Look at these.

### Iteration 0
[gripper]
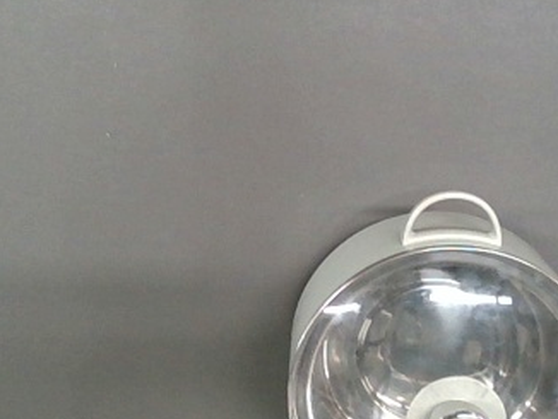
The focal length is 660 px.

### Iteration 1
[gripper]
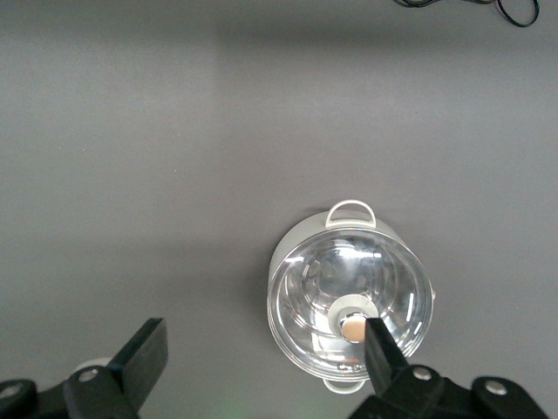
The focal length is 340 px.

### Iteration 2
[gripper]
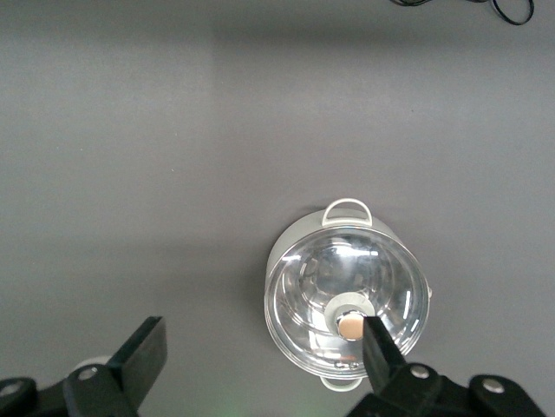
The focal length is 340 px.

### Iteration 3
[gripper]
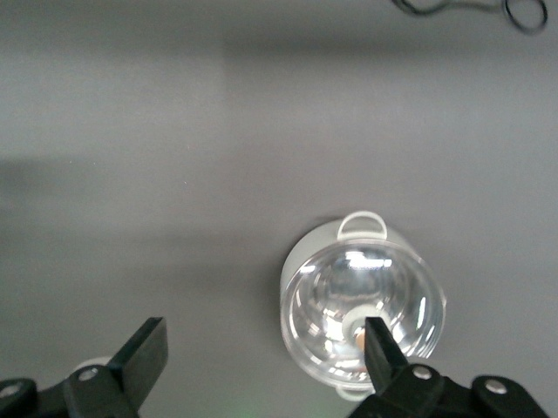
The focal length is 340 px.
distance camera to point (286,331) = 50.5 centimetres.
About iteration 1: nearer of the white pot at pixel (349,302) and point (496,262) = The white pot at pixel (349,302).
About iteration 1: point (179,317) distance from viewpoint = 63.3 centimetres.
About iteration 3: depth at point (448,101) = 55.1 centimetres.
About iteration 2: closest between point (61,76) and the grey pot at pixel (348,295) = The grey pot at pixel (348,295).
